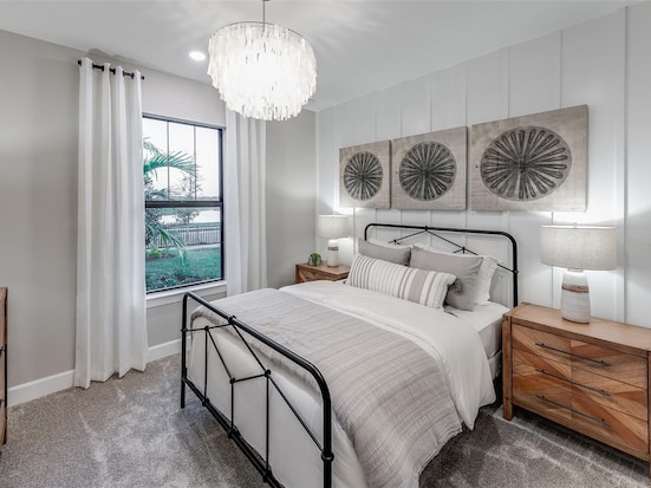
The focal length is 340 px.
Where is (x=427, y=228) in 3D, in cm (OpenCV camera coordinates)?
(94, -14, 321)

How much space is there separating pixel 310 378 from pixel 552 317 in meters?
1.71

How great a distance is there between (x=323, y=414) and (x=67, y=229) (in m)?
2.48

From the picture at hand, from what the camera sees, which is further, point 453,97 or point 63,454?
point 453,97

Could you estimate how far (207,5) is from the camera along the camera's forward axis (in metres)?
2.08

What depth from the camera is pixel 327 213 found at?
4.20 meters

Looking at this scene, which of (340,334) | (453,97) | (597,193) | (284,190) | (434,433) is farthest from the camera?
(284,190)

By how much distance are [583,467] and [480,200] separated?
6.01 ft

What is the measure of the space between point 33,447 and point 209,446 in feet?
3.41

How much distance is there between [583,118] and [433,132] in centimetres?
108

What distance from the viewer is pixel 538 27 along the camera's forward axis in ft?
7.90

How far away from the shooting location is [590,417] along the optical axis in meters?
1.95

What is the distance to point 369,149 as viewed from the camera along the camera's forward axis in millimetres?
3618

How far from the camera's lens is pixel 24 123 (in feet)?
7.71

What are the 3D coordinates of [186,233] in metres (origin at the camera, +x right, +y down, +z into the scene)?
(-1.44, -0.11, 3.43)

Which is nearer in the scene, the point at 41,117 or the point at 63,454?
the point at 63,454

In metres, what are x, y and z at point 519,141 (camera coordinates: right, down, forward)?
(1.44, -0.77, 2.60)

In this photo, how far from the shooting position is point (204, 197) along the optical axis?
351cm

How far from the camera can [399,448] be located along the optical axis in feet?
4.39

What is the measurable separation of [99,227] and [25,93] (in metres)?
1.05

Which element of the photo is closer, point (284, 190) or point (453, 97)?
point (453, 97)

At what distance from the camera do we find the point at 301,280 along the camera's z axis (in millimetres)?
3951

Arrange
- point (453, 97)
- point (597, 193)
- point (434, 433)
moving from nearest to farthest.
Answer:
1. point (434, 433)
2. point (597, 193)
3. point (453, 97)
